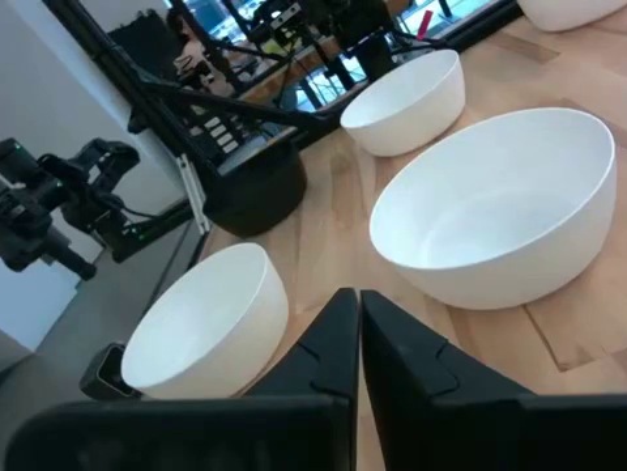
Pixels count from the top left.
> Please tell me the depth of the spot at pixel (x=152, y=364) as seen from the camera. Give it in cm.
Roughly 38.2 cm from the viewpoint.
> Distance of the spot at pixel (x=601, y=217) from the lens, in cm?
Depth: 21.8 cm.
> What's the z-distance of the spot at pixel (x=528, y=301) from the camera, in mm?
That's 242 mm.
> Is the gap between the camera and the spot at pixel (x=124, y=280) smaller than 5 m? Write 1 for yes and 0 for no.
1
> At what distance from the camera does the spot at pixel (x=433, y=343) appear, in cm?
Estimated at 7.4 cm.
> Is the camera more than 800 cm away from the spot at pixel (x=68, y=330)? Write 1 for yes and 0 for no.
0
